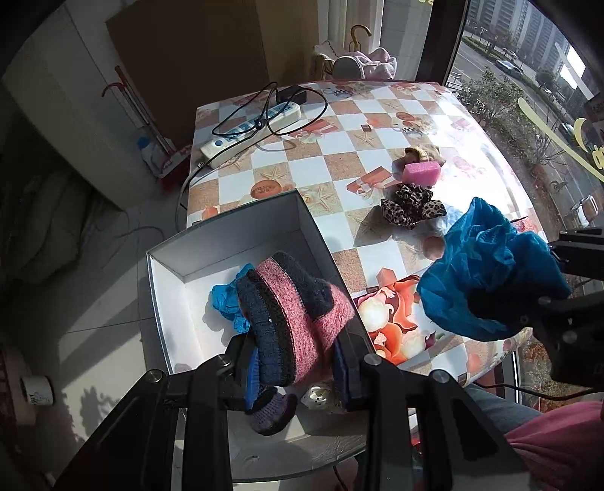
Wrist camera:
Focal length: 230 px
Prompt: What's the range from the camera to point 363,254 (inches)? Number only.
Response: 13.0

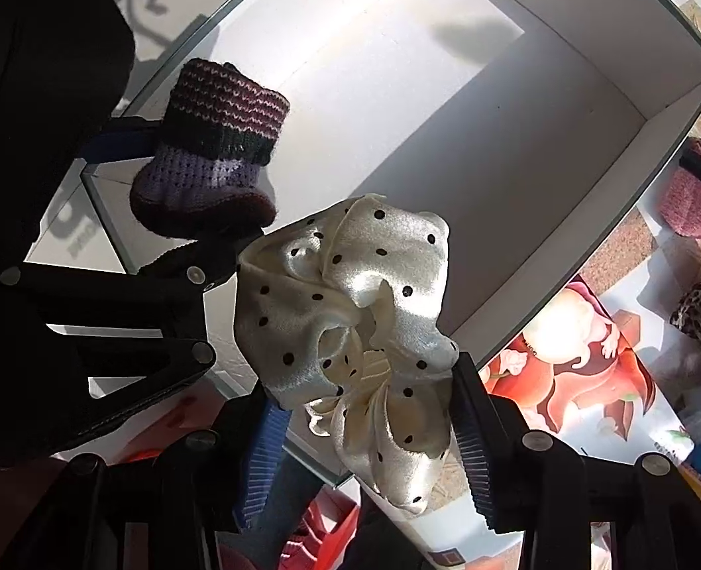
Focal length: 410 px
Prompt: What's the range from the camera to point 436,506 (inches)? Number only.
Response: 9.9

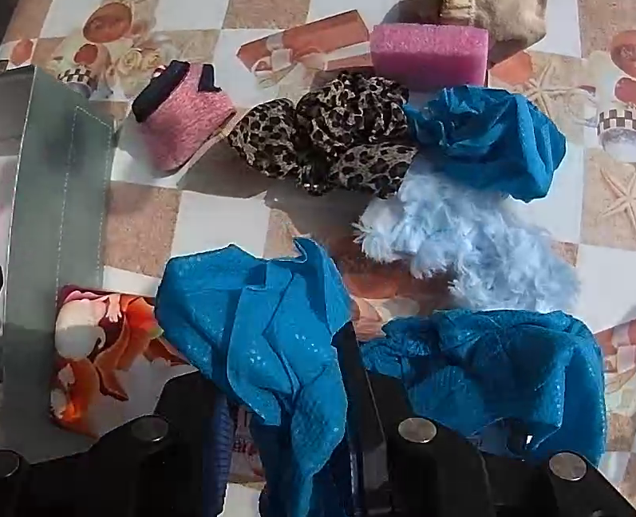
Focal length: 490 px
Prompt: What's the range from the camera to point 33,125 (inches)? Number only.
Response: 9.9

